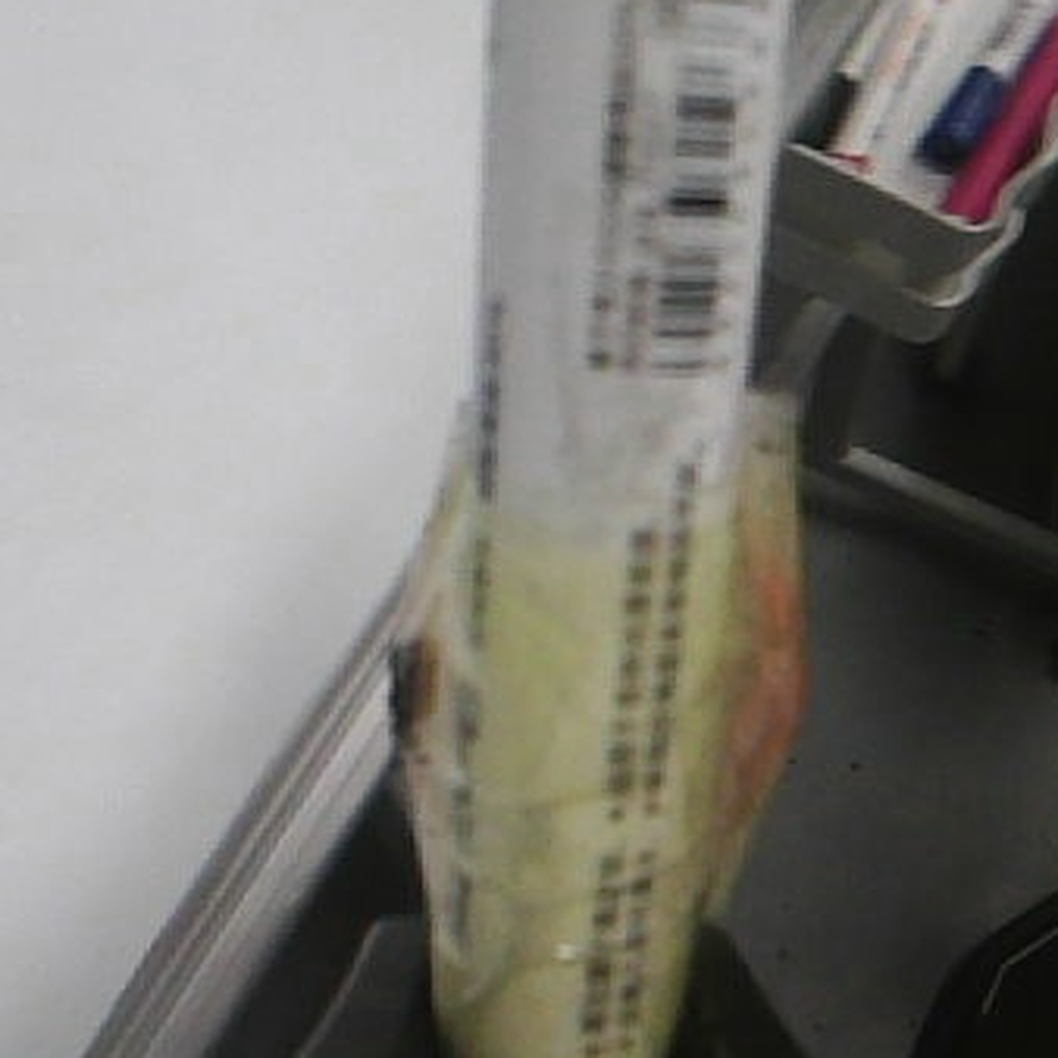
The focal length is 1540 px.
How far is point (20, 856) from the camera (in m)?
0.231
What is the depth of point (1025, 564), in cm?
108.9
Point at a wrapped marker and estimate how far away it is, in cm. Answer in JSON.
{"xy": [615, 543], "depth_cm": 7.9}
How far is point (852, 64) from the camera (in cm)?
48.2
